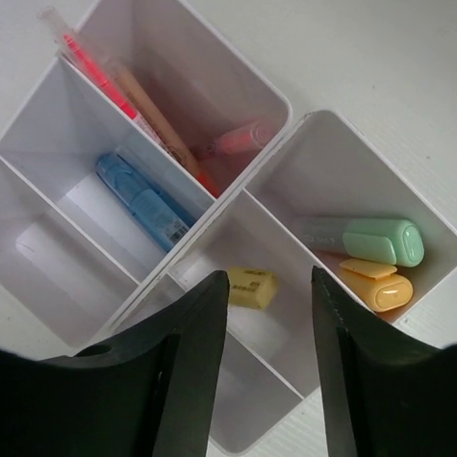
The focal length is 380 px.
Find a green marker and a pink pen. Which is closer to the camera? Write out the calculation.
Green marker: at (373, 240), depth ≈ 18.6 cm
Pink pen: at (65, 38), depth ≈ 15.5 cm
Depths: 15.5 < 18.6
Closer to the camera: pink pen
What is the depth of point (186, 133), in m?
0.236
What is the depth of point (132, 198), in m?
0.254
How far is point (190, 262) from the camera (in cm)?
26.3
